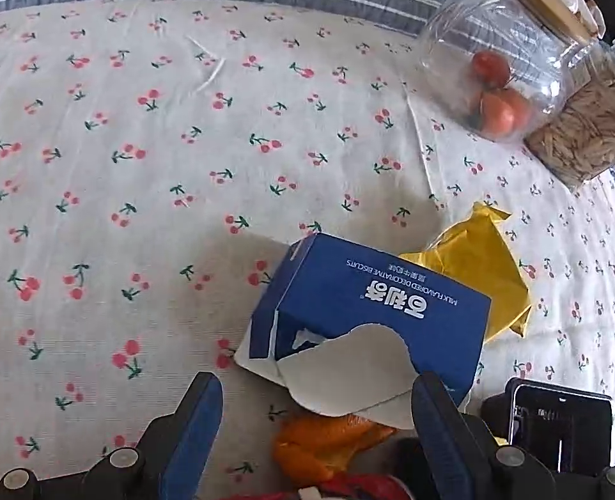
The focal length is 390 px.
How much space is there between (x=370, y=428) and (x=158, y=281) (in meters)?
0.12

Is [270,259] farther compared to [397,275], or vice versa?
[270,259]

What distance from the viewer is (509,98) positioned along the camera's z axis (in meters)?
0.27

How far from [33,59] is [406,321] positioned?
0.939 feet

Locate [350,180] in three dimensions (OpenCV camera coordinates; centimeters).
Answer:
(2.6, -4.3, 23.7)

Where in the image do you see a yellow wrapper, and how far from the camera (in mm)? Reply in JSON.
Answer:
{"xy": [472, 265], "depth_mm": 206}

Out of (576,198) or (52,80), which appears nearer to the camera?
(52,80)

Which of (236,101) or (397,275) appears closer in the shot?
(397,275)

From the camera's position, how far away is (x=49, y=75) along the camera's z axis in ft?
0.65

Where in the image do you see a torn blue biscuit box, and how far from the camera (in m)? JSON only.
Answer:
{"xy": [376, 310], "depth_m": 0.163}

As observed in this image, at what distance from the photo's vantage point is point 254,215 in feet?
0.68

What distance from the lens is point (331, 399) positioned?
0.15 metres

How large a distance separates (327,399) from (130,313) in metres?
0.10

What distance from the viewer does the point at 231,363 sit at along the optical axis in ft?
0.57

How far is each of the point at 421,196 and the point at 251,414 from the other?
170mm

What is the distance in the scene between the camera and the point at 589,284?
0.28 metres

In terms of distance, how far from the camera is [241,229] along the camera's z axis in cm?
20.3

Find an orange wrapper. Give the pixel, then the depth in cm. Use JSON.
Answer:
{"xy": [325, 441], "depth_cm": 15.4}

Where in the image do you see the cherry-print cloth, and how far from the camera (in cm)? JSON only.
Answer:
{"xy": [76, 182], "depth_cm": 18.2}

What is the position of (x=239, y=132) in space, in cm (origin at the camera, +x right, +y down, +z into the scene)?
(-4.1, -7.0, 22.6)

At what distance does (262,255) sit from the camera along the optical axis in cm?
20.1
